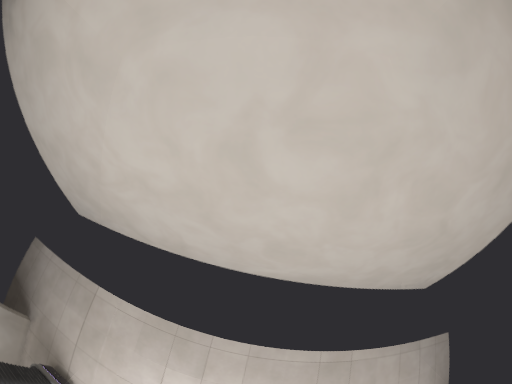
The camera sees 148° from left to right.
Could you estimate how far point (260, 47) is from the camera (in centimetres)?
48.3

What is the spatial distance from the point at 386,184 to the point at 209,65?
2.760 feet

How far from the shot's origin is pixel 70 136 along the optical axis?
877 mm

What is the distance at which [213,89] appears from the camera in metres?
0.607

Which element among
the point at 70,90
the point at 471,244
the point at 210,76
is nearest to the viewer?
the point at 210,76

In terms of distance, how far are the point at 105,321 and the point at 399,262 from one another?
2513mm

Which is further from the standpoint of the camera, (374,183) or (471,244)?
(471,244)

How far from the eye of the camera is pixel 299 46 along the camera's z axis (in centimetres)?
46.0

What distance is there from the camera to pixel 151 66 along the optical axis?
0.557m

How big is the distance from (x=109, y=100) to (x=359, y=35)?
3.343ft

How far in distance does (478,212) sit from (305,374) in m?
1.719

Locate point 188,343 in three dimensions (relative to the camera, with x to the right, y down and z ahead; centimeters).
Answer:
(-53.3, 119.7, 118.2)

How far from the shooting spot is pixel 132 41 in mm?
481

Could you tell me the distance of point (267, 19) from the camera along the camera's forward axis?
0.415 m

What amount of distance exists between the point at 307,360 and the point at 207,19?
209.8 cm

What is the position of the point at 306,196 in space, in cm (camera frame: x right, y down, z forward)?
(23.0, 2.1, 88.4)

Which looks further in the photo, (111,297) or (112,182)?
(111,297)

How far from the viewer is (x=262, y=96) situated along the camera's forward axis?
600mm

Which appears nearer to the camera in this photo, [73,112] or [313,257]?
[73,112]

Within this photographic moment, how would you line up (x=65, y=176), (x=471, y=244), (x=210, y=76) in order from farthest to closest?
1. (x=65, y=176)
2. (x=471, y=244)
3. (x=210, y=76)

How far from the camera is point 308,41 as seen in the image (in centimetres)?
44.3

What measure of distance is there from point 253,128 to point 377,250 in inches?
43.37

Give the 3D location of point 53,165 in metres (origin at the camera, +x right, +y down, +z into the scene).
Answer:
(-1.956, -0.256, 1.183)
